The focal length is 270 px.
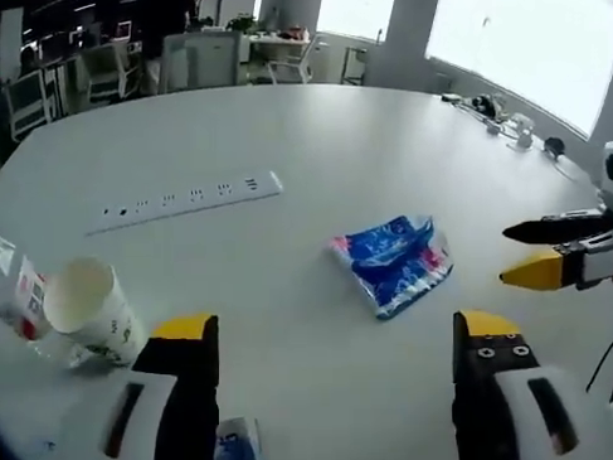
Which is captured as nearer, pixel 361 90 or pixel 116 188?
pixel 116 188

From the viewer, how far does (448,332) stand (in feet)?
0.766

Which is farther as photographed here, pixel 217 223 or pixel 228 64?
pixel 228 64

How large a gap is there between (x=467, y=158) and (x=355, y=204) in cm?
41.1

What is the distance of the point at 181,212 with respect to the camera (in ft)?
1.064

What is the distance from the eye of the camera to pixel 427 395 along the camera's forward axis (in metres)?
0.186

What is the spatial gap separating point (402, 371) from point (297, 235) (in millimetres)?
192

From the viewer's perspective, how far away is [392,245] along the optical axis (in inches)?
12.10

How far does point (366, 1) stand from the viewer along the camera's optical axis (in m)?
2.417

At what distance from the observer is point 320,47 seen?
2636 millimetres

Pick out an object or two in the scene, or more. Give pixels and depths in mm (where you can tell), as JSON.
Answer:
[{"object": "clear bottle", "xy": [10, 291]}, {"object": "white table", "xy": [340, 146], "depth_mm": 507}, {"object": "blue plastic packet", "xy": [393, 260], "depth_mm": 270}, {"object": "white paper cup", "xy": [88, 304]}, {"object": "white power strip", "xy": [183, 201], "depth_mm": 341}]

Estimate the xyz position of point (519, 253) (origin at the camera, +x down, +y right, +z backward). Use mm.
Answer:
(50, 335, -324)

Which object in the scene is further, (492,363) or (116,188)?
(116,188)

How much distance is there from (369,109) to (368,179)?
0.426 meters

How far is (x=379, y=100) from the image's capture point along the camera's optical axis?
0.837 metres

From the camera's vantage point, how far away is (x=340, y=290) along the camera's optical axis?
0.269m

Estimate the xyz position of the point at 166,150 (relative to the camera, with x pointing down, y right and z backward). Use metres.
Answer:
(-0.139, -0.266, -0.433)

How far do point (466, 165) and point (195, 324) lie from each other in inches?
24.90
